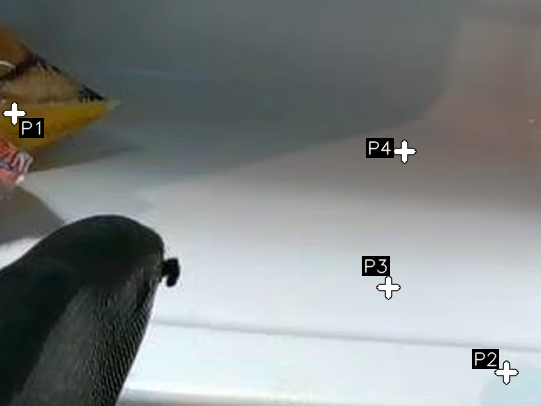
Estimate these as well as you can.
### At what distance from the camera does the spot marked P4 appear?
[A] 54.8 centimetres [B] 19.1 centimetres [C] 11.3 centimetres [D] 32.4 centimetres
D

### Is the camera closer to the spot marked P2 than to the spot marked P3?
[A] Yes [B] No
A

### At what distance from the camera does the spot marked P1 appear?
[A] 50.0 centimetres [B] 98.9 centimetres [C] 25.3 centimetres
C

